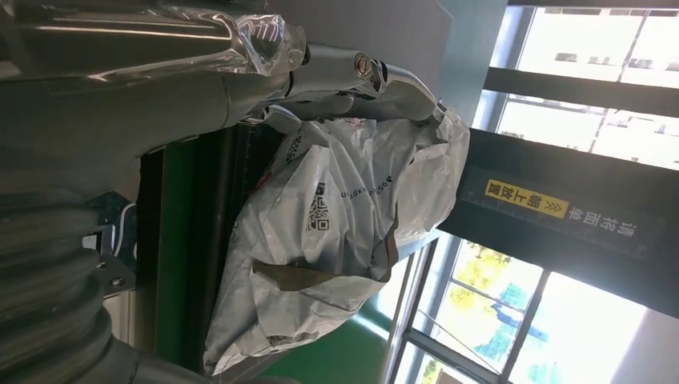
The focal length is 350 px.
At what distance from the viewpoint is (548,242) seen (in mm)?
379

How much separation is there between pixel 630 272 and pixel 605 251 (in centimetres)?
2.7

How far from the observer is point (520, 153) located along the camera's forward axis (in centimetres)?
38.9

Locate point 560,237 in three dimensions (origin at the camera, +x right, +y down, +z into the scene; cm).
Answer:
(23.9, 4.6, 37.1)

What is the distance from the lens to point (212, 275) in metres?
0.265

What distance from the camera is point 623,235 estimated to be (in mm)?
336

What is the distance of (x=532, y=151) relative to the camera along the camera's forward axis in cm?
38.1

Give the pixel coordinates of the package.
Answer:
(336, 241)

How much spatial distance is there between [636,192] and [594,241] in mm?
60

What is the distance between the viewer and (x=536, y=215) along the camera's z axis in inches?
15.12

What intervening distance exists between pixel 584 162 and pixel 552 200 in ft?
0.162

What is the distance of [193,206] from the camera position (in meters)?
0.261

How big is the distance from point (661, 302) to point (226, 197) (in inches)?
15.98

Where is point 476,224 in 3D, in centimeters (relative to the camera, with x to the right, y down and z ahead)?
(16.9, 3.6, 42.8)

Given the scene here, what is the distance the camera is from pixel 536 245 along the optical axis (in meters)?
0.387
